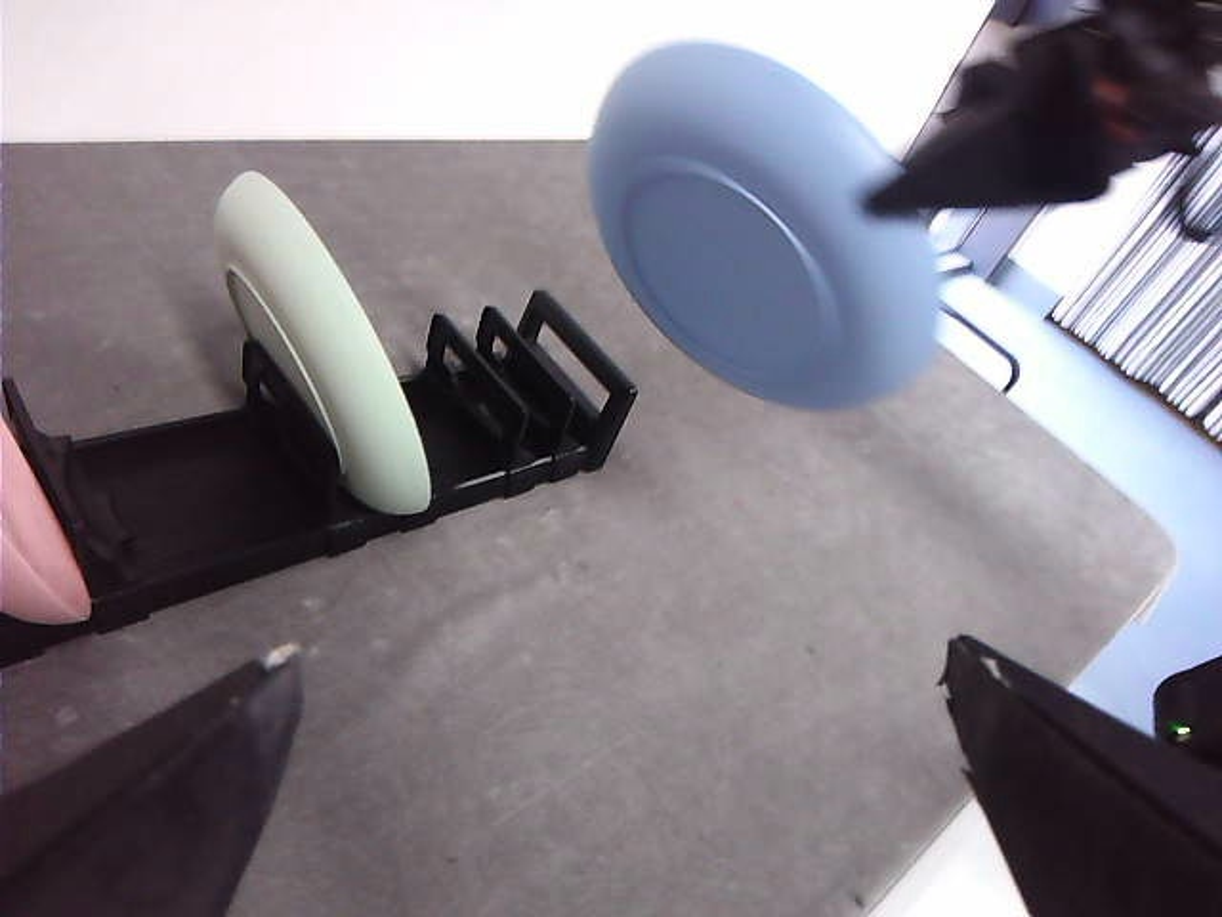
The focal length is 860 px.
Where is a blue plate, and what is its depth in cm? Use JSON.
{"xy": [732, 172], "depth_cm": 36.3}
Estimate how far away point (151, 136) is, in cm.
74.3
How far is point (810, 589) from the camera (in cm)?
64.0
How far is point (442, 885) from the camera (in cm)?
39.9
